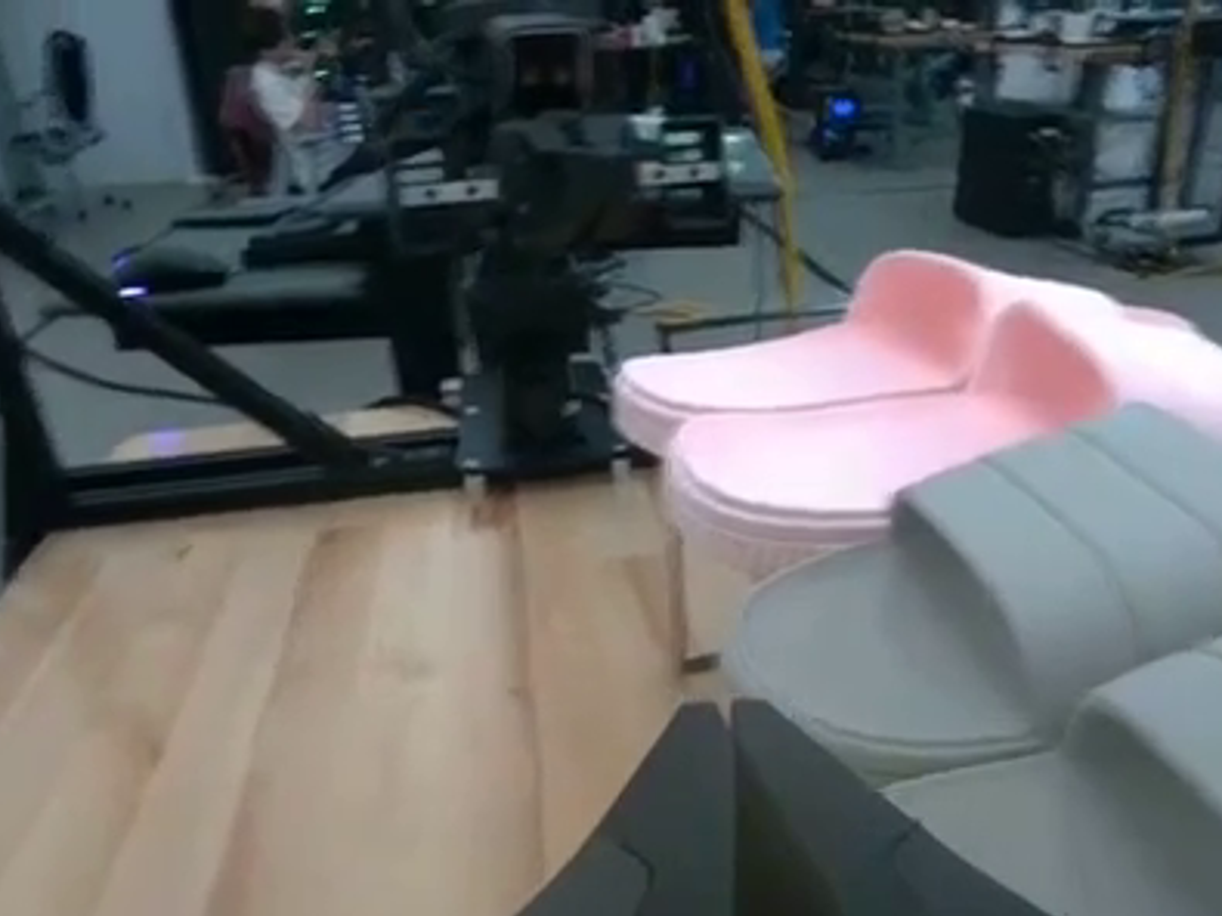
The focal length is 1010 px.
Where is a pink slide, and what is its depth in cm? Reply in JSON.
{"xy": [901, 351], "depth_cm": 41.5}
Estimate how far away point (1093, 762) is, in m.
0.19
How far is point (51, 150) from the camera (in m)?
4.92
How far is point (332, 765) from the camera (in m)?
0.48
